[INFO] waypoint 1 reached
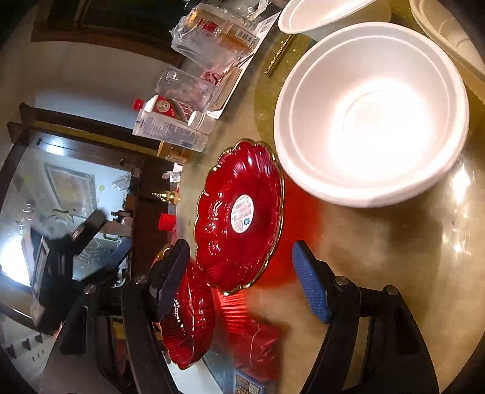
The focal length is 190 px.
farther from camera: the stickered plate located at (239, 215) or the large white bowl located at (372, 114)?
The more distant is the stickered plate.

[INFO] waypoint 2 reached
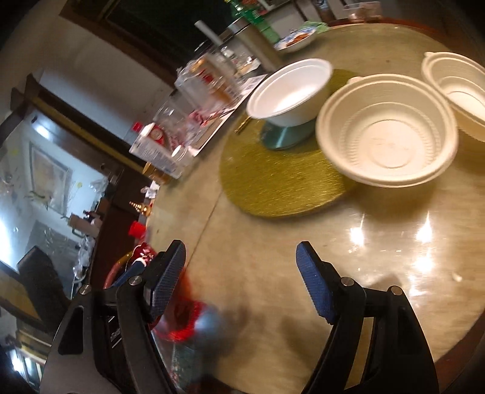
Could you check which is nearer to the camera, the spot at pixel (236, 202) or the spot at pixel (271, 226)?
The spot at pixel (271, 226) is closest.

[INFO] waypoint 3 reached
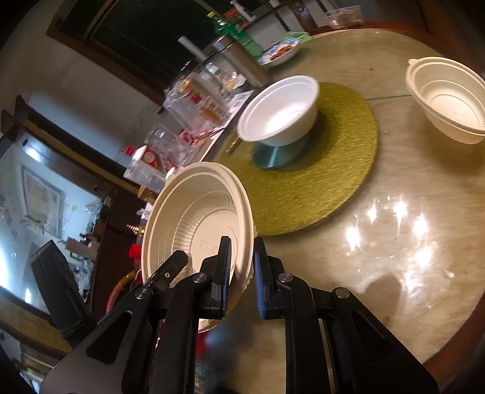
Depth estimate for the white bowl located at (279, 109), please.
I'd say 30.6 cm.

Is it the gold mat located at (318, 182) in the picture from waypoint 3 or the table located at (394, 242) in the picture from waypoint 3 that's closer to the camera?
The table is in front.

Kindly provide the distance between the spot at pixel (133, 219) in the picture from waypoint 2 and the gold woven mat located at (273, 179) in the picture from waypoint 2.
Just about 133.8 cm.

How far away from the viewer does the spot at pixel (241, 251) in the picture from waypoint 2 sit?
Roughly 26.1 cm from the viewpoint.

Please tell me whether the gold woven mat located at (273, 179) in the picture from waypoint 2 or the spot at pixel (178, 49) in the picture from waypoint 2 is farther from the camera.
Looks like the spot at pixel (178, 49) in the picture from waypoint 2.

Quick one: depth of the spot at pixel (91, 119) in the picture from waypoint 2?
The camera is 122.4 cm from the spot at pixel (91, 119) in the picture from waypoint 2.

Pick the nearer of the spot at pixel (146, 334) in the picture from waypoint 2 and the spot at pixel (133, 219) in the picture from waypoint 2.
The spot at pixel (146, 334) in the picture from waypoint 2, it seems.

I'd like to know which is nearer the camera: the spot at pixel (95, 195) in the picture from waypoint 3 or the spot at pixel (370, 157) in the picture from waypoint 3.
The spot at pixel (370, 157) in the picture from waypoint 3, I think.

